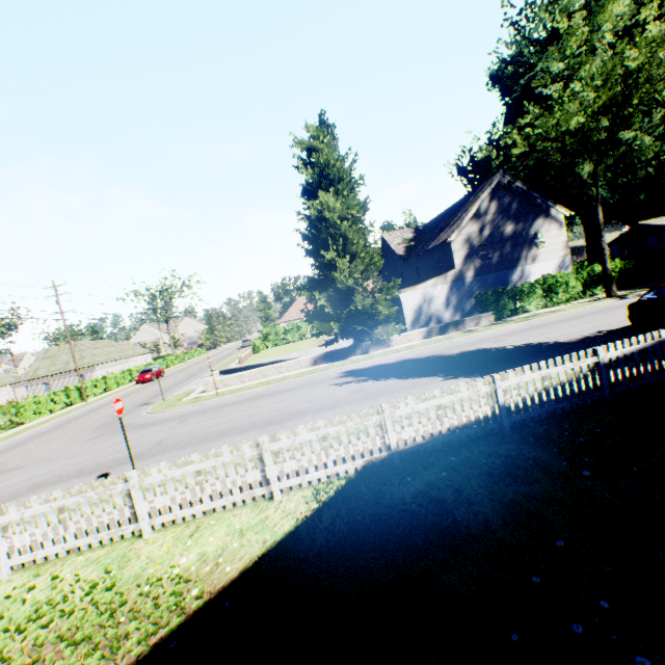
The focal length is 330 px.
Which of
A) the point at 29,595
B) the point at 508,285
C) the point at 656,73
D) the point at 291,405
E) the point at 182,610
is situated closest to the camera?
the point at 182,610

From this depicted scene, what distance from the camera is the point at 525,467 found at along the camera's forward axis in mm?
5805

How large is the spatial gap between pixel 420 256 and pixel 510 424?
27635 mm

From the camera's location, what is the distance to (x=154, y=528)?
21.2 ft

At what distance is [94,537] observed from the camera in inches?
244

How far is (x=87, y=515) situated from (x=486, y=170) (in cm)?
3793

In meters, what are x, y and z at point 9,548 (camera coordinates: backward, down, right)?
(-6.07, 3.93, -5.89)

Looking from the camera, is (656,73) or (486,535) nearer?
(486,535)

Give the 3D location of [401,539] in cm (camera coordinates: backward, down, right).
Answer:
(-474, 296, 99)

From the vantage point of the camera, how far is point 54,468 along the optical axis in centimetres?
1230

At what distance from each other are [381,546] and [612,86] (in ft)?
82.8

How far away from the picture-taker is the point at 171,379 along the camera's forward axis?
1417 inches

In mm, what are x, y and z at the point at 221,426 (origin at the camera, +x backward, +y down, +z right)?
(-12836, 3630, -4272)

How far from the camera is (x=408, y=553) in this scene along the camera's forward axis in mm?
4469

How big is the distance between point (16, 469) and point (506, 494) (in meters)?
17.8

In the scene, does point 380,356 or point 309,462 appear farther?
point 380,356

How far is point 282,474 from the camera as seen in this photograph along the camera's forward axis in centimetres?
665

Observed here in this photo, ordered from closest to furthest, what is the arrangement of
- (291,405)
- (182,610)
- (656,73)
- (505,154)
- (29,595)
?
(182,610) < (29,595) < (291,405) < (656,73) < (505,154)

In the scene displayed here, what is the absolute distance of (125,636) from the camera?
413 cm

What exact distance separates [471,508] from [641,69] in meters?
25.8

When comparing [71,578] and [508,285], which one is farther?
[508,285]

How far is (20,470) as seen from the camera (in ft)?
43.1

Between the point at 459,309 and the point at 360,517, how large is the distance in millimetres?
24192
